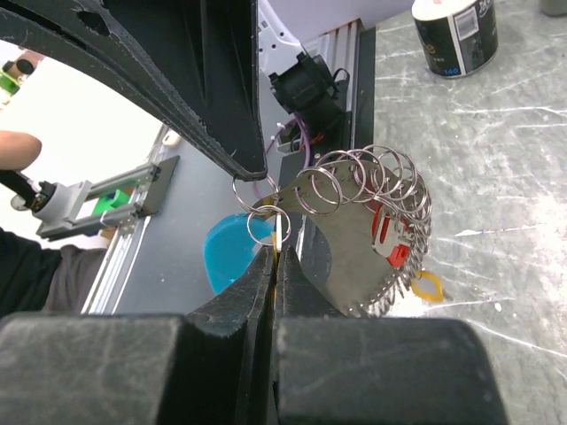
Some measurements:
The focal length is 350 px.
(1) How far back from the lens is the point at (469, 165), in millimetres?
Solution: 437
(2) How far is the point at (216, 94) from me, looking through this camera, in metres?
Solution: 0.140
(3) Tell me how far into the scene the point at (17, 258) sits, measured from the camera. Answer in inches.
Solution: 35.6
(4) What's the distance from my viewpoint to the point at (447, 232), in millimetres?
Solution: 408
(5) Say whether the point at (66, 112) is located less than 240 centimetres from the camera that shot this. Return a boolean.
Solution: true
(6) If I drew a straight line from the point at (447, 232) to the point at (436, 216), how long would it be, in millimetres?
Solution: 26
